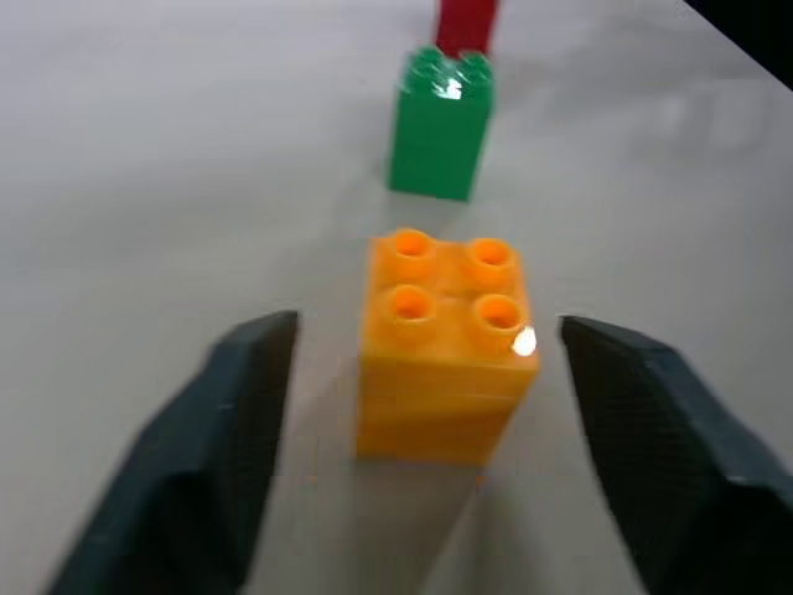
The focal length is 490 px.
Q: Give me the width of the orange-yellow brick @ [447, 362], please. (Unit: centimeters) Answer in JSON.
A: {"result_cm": 3}
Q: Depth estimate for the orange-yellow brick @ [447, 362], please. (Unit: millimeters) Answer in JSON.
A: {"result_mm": 89}
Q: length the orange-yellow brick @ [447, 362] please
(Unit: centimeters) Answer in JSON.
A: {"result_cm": 5}
